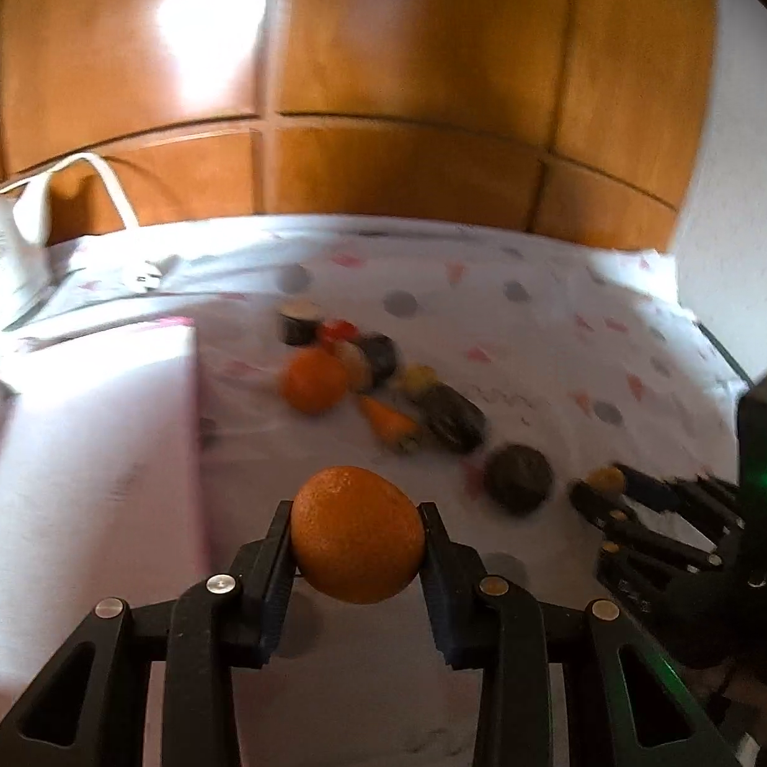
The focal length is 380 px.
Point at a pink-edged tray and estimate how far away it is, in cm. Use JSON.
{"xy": [67, 500], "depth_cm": 16.4}
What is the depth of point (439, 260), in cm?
36.0
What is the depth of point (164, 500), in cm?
17.5
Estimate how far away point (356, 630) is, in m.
0.144
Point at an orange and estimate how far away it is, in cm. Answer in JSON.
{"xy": [356, 531], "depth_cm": 9.1}
